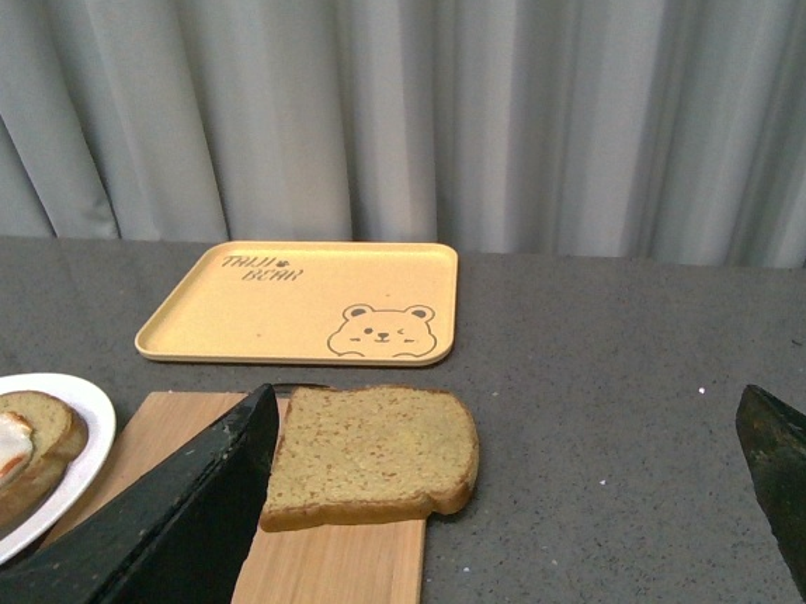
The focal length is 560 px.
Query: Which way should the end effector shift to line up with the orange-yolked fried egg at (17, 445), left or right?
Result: Looks like left.
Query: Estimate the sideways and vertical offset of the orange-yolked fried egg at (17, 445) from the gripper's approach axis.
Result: Move 29.7 cm left and 21.4 cm down.
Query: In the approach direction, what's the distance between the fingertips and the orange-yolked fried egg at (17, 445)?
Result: That'd be 18.5 cm.
